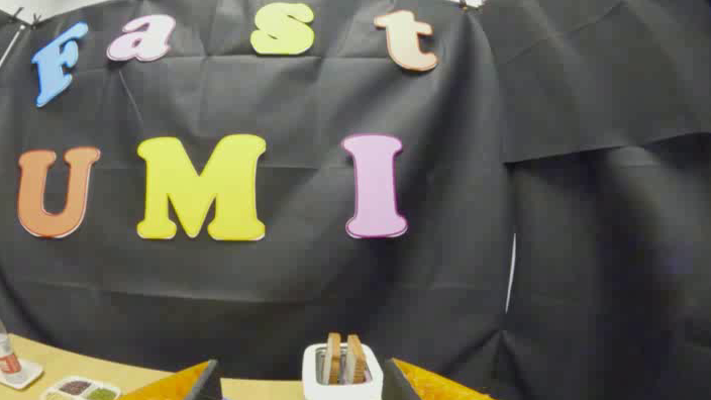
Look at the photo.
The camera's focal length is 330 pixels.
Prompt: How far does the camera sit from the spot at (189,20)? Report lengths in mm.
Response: 851 millimeters

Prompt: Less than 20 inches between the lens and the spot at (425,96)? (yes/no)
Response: no

